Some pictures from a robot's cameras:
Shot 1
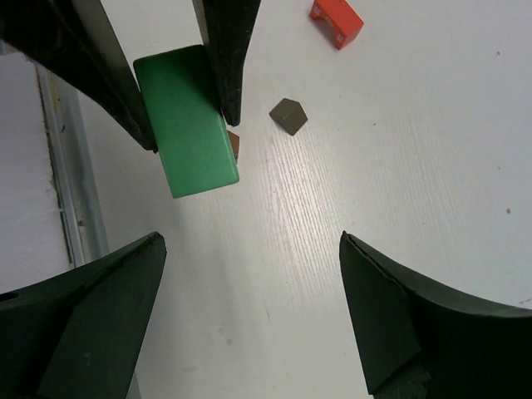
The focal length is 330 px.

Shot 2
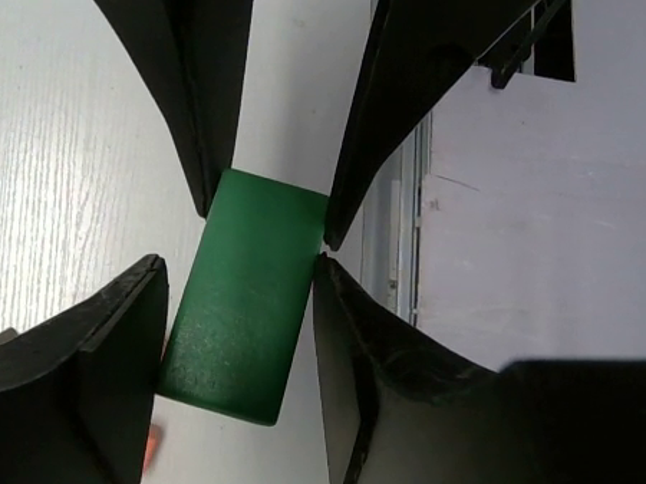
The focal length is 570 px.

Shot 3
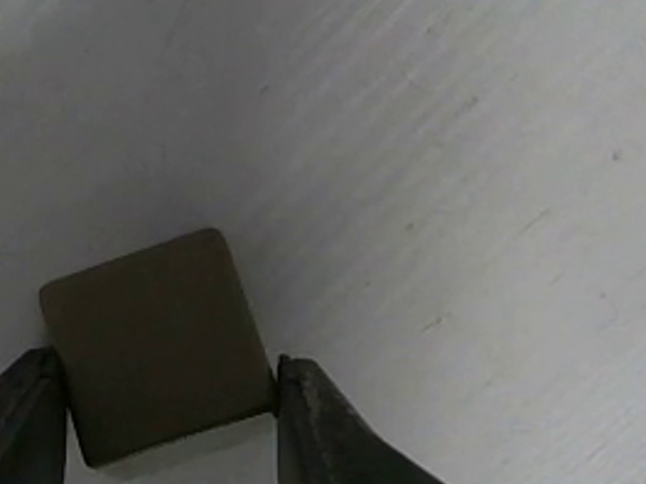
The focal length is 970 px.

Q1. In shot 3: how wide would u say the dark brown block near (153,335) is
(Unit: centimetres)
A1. Roughly 2.8 cm.

